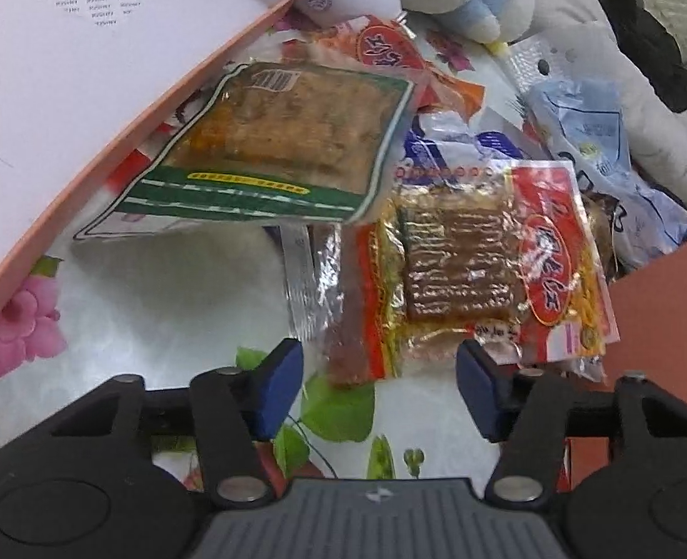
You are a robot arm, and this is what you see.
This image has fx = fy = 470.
Q1. the depth at the snack packets at pixel x=476, y=261, in centimeters?
A1. 21 centimeters

